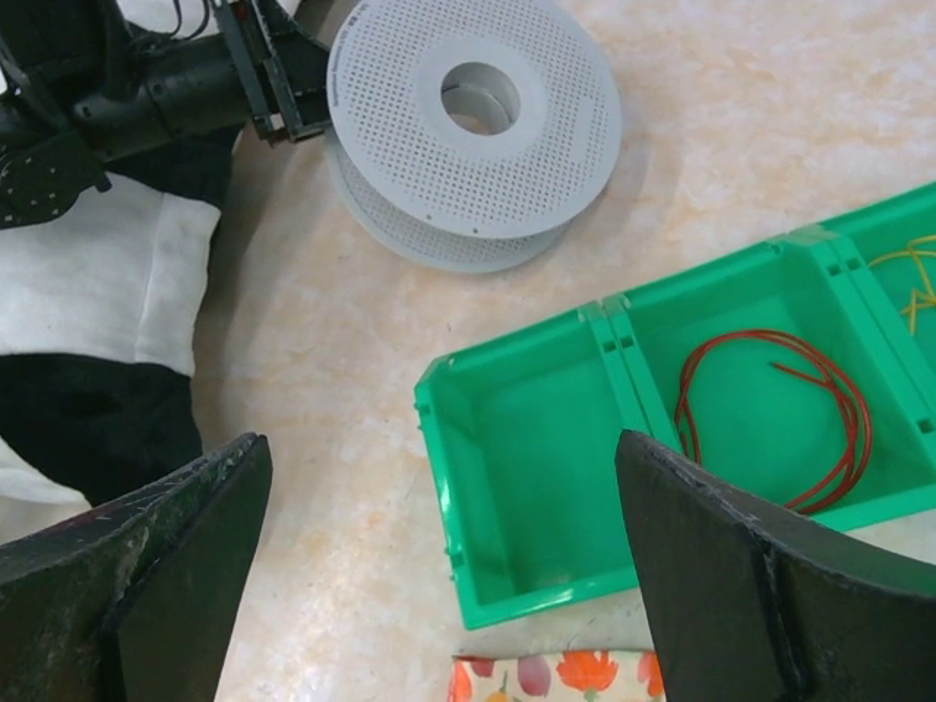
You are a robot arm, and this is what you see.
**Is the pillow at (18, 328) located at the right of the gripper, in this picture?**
No

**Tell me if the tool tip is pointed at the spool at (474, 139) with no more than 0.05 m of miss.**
No

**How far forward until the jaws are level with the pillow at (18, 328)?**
19.4 cm

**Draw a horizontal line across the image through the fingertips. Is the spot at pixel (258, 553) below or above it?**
Below

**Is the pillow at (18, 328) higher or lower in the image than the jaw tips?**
Higher

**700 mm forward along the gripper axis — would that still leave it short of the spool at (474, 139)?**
No

